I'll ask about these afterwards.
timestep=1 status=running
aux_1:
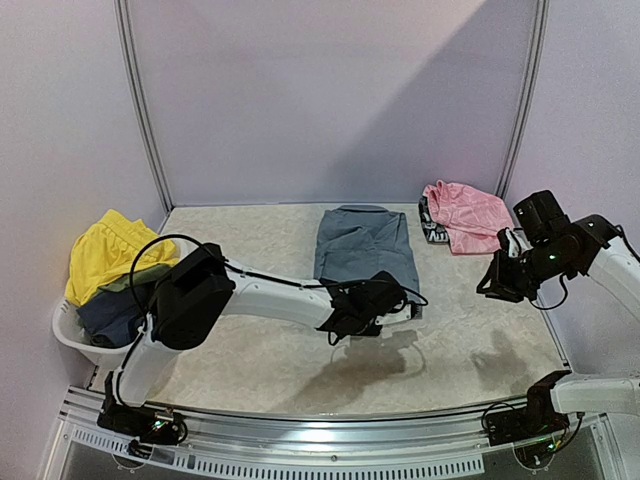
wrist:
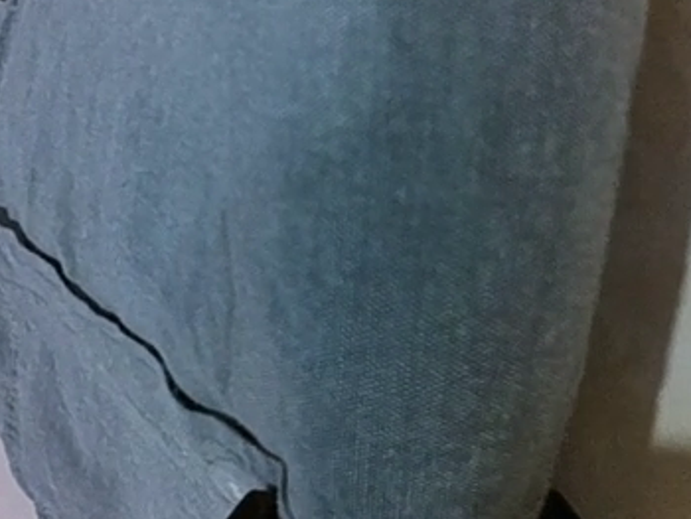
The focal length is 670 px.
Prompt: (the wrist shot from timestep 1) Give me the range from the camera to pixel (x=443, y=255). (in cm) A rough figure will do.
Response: 6

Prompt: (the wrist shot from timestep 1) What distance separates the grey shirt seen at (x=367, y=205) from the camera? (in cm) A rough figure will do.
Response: 6

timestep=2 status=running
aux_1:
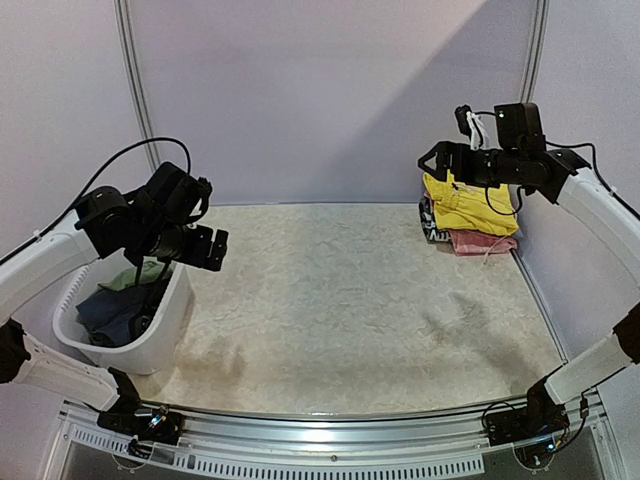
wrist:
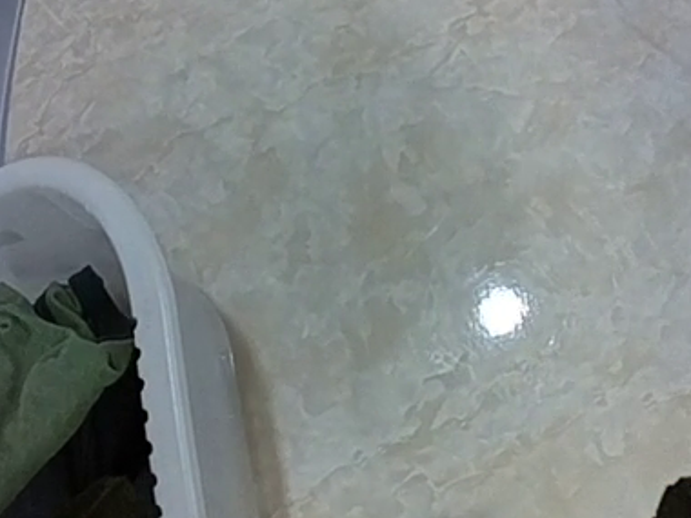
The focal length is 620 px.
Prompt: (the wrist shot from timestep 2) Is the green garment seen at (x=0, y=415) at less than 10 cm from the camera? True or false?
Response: false

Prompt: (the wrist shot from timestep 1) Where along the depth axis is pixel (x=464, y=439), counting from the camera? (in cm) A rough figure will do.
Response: 7

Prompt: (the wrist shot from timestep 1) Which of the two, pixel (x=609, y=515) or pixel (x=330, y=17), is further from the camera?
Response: pixel (x=609, y=515)

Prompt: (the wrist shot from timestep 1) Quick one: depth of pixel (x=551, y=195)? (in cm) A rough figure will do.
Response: 6

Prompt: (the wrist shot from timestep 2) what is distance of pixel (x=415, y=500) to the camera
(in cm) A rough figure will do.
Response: 33

